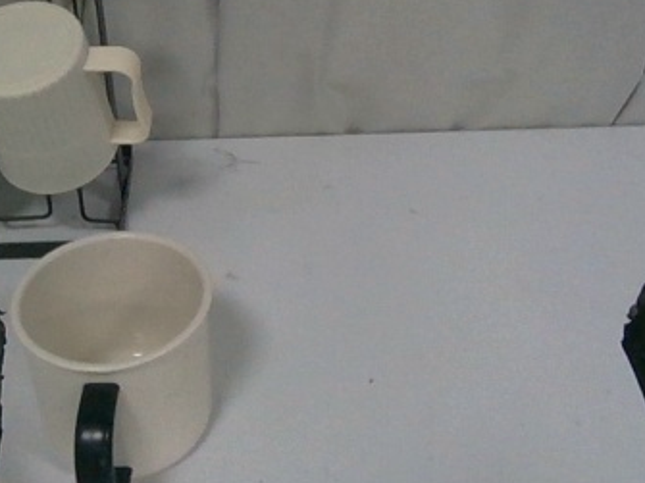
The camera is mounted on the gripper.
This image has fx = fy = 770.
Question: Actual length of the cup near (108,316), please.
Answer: Maybe 4.7 in.

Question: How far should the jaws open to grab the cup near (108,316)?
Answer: Probably around 3.2 in.

